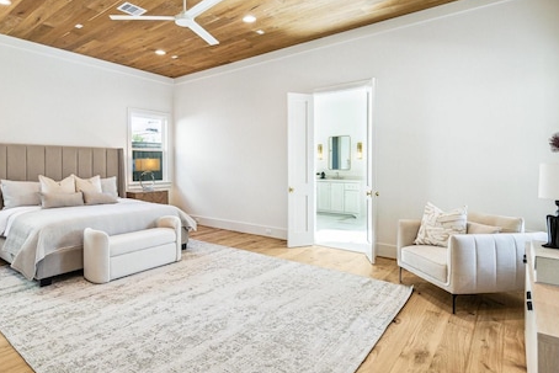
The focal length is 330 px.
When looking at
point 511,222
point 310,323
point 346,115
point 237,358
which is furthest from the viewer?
point 346,115

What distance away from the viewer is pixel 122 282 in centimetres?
330

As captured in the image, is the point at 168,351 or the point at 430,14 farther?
the point at 430,14

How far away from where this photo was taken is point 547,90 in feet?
11.8

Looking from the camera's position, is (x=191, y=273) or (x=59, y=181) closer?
(x=191, y=273)

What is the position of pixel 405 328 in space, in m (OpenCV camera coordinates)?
(0.94, 1.08, 2.71)

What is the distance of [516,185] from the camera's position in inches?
149

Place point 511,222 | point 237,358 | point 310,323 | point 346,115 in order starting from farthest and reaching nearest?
point 346,115, point 511,222, point 310,323, point 237,358

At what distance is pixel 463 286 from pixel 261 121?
3.78 metres

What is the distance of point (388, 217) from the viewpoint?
178 inches

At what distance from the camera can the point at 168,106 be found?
6664mm

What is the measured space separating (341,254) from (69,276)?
3402 mm

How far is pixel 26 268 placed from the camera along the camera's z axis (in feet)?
10.1

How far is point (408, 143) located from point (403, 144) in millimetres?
59

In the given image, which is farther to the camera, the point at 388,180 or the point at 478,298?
the point at 388,180

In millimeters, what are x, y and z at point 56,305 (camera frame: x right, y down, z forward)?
(-1967, 1045, 2712)

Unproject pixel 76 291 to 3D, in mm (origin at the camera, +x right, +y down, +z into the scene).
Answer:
(-1990, 1020, 3043)

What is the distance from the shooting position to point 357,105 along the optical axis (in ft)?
24.6

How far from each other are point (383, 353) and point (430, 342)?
41cm

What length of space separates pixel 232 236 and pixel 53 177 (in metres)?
3.00

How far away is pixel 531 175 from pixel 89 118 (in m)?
6.17

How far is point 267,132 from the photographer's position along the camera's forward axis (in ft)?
18.3

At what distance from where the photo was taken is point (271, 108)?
18.1 feet
